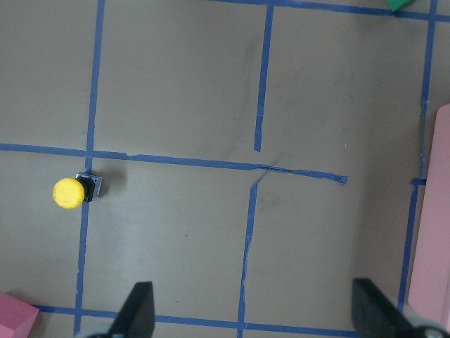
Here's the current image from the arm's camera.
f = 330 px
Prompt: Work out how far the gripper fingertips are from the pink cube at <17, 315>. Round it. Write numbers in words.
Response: Forty-five centimetres.

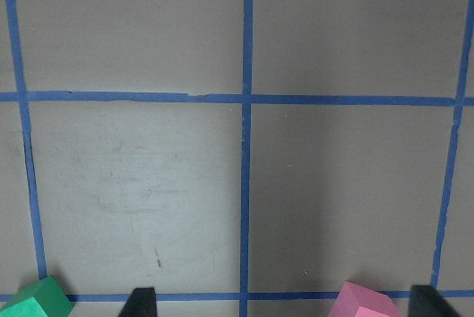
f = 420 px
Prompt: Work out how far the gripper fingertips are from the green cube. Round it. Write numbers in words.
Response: Forty centimetres.

